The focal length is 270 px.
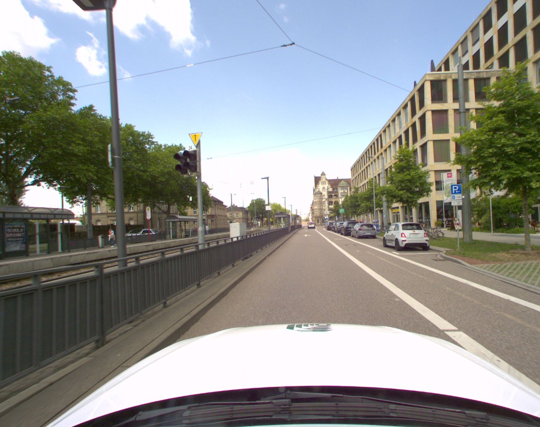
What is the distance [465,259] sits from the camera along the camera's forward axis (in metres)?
9.11

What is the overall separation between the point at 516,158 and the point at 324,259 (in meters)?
8.56

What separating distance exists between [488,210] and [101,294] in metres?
28.7

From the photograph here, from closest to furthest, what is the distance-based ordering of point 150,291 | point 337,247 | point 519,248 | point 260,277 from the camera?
point 150,291 → point 260,277 → point 519,248 → point 337,247

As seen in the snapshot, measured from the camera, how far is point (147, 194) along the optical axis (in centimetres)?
4762

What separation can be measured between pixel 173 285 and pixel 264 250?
9.67m

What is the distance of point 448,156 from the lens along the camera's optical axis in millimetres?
31047

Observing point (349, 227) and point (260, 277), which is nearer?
point (260, 277)

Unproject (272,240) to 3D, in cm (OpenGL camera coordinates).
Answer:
(30, -189, -1893)

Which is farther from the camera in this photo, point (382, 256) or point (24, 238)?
point (24, 238)

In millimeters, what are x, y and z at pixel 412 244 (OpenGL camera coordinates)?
(7211, -1565, -12838)

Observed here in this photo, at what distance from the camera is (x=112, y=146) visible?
4.13 metres

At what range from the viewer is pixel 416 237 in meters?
12.9

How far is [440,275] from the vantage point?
6996 mm

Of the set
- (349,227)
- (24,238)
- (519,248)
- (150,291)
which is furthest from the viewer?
(349,227)

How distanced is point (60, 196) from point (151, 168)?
40.0 ft

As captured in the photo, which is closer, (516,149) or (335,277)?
(335,277)

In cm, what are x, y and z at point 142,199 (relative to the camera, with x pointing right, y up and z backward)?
(-2367, 251, -5515)

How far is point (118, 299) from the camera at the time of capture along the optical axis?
12.3ft

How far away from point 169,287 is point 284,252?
9.86 meters

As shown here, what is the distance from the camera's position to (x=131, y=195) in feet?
151

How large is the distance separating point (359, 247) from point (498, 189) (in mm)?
7551

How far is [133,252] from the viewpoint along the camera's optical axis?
2197 centimetres
